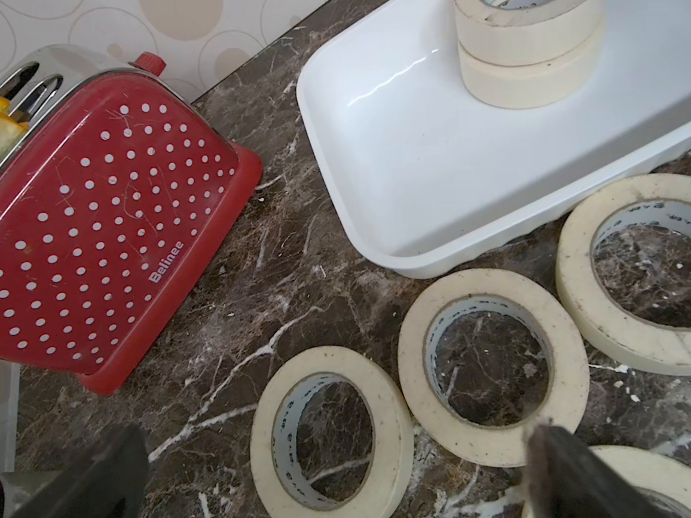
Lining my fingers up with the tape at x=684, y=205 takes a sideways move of 8.7 in to the right.
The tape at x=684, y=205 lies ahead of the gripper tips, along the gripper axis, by 6.6 in.
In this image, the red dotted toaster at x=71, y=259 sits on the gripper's left.
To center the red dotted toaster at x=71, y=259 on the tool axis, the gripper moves 8.3 in to the left and 3.4 in down.
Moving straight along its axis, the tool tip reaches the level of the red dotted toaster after 8.3 in.
